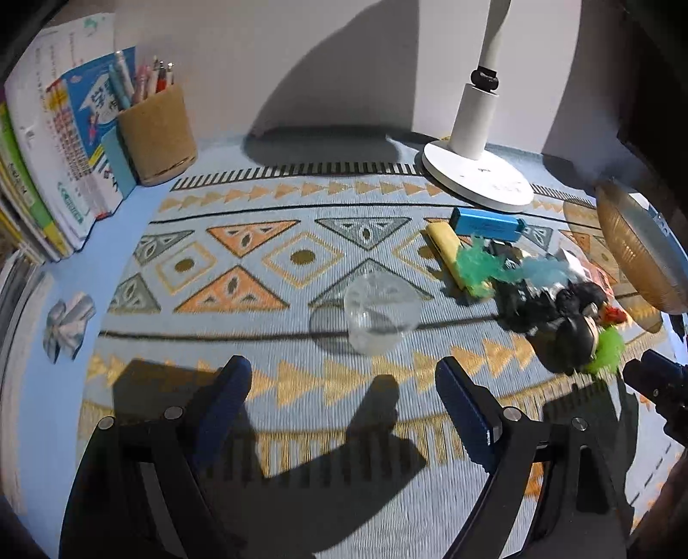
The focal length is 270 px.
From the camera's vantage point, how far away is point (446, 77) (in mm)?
257

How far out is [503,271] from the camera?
0.17m

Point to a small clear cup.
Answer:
(379,314)

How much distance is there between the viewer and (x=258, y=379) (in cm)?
13.9

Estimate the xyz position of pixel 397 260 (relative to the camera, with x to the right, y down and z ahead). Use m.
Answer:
(0.042, -0.020, 0.196)

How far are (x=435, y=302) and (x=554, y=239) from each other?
0.669 feet

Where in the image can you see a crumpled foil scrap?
(69, 323)

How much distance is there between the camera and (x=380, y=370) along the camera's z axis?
5.74 inches

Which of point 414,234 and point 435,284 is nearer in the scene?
point 435,284

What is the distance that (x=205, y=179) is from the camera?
0.868ft

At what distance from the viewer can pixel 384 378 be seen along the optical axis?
0.468ft

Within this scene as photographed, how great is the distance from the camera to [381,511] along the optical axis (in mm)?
97

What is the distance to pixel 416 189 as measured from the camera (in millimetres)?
257

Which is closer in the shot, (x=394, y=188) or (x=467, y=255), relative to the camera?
(x=467, y=255)

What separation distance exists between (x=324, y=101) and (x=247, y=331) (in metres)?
0.31

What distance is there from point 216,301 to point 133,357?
0.249 ft

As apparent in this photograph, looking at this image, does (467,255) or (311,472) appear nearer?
(311,472)

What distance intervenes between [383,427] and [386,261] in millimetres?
117

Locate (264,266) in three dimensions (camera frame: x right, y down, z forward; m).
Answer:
(-0.056, -0.015, 0.188)

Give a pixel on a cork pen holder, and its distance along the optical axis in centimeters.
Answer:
(155, 133), 22.3 centimeters
